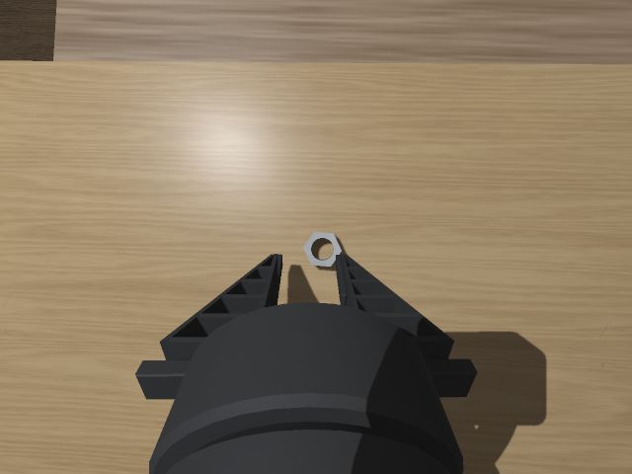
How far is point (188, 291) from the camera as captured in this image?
184 millimetres

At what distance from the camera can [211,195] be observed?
184mm

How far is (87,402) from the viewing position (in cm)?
18.7

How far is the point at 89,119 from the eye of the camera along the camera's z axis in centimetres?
18.8

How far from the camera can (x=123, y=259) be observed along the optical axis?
186 millimetres

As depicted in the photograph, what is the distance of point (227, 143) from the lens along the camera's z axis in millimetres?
183

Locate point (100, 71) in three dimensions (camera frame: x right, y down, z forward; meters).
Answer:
(-0.137, -0.105, 0.187)

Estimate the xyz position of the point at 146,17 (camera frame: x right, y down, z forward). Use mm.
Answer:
(-107, -138, 187)

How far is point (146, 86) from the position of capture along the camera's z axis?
18.6 centimetres

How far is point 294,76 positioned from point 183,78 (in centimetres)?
7.0

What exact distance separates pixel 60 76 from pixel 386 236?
0.752 feet

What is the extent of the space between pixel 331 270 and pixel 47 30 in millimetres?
1686

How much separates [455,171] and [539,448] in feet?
0.557

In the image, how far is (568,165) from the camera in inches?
6.80
